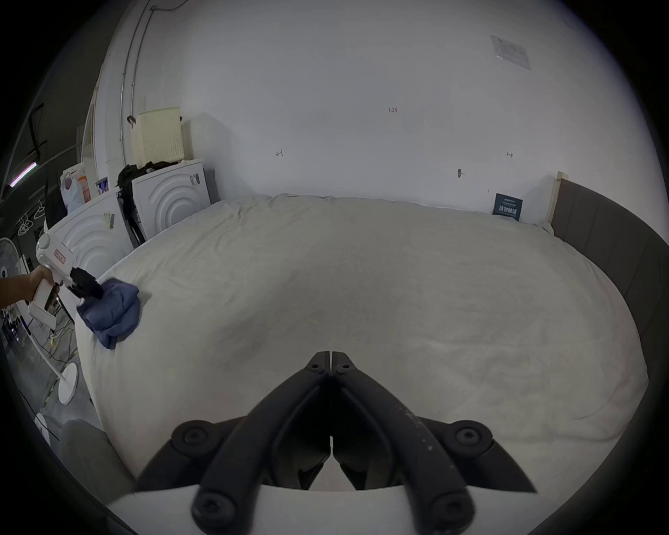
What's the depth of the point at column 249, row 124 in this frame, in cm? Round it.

95 centimeters

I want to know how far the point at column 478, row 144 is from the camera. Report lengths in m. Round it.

0.65 meters

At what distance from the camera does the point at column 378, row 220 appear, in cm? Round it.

64 centimeters

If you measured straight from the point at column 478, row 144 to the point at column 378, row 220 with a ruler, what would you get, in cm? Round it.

68 centimeters

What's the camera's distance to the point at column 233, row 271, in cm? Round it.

42 centimeters

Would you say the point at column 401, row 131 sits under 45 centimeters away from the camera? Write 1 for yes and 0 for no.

0

